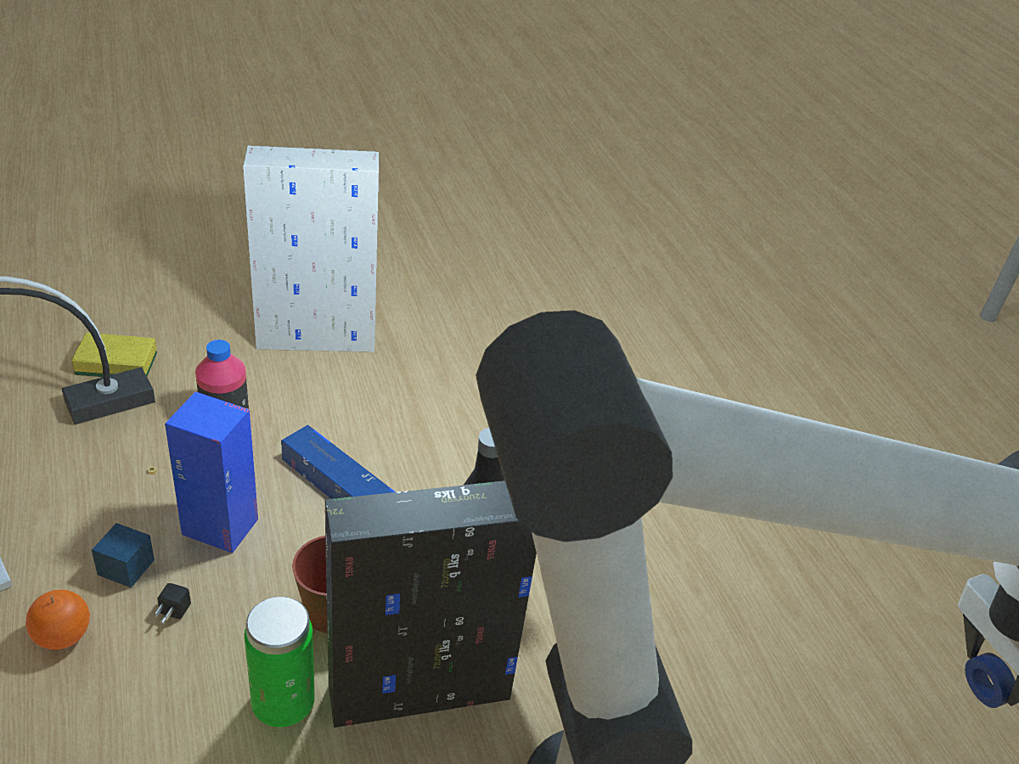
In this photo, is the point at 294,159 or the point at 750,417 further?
the point at 294,159

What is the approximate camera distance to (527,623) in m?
1.22

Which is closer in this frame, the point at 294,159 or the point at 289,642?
the point at 289,642

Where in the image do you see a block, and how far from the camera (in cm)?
[123,554], 118.3 cm

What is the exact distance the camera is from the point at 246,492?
124.5 centimetres

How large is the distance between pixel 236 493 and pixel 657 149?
4.382 feet

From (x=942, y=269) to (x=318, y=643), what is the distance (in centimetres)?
139.0

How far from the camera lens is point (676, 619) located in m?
1.25

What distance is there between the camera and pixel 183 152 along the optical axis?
199.3 cm

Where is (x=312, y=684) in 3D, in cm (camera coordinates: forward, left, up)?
(107.9, 20.7, -31.7)

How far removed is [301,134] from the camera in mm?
2097

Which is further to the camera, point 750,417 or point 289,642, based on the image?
point 289,642

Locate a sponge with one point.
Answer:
(117,353)

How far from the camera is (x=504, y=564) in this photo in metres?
0.98

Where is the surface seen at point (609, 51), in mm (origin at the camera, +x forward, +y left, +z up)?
(2597, -252, 835)

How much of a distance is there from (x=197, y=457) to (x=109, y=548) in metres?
0.15

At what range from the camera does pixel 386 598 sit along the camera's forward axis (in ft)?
3.19

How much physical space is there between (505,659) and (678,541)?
35.6 centimetres

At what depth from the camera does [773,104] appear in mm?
2448
